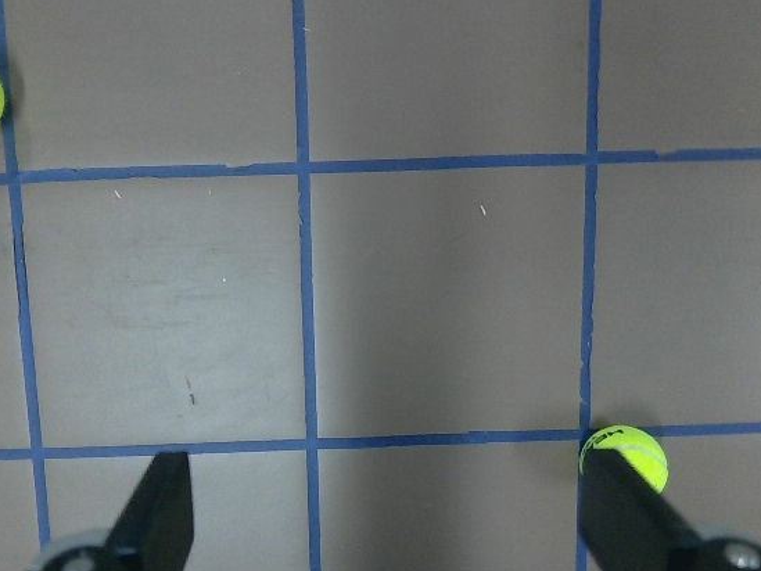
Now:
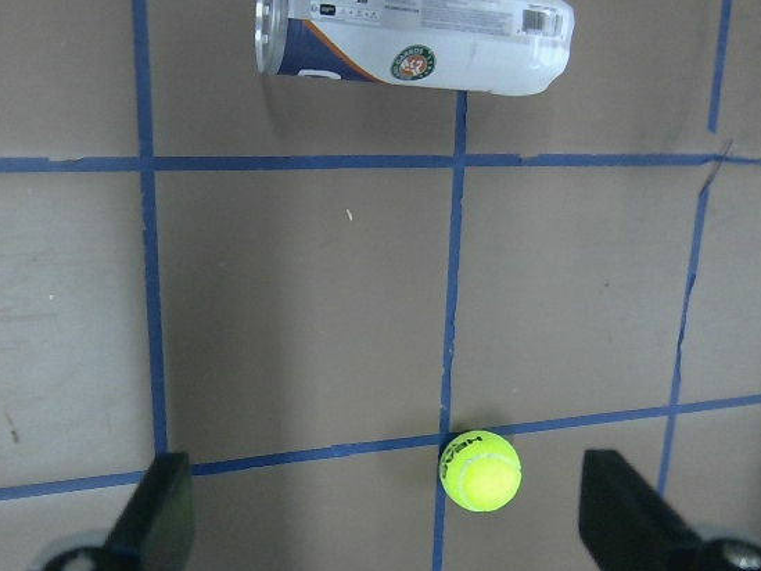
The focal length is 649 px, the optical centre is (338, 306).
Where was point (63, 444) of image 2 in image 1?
[228, 409]
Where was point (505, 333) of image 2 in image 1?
[646, 328]
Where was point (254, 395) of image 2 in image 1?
[393, 377]
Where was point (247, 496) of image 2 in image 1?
[386, 474]
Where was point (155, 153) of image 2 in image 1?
[311, 158]
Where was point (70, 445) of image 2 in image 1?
[234, 411]
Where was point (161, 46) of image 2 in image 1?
[319, 69]
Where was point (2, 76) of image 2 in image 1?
[195, 101]
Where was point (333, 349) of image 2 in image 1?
[468, 337]
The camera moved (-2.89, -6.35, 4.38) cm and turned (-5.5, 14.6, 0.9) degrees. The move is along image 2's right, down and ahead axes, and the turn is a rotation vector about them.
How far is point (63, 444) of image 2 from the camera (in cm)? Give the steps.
Match in image 1: (228, 409)
Lens distortion: small
With the camera's turn undone = (228, 409) rotated by (5.5, -14.6, -0.9) degrees = (50, 354)
Parallax in y = 354 - 444 = -90 px
Pixels from centre = 354 - 306 = 48 px
Depth = (focal length × move down - pixels from centre × move ahead) / parallax = (649 × (-6.35) - 48 × 4.38) / (-90) = (-4121.15 - 210.24) / (-90) = -4331.39 / (-90) = 48.1 cm
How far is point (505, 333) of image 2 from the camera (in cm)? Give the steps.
Match in image 1: (646, 328)
Lens distortion: small
With the camera's turn undone = (646, 328) rotated by (5.5, -14.6, -0.9) degrees = (462, 263)
Parallax in y = 263 - 333 = -70 px
Pixels from centre = 263 - 306 = -43 px
Depth = (focal length × move down - pixels from centre × move ahead) / parallax = (649 × (-6.35) - (-43) × 4.38) / (-70) = (-4121.15 - (-188.34)) / (-70) = -3932.81 / (-70) = 56.2 cm
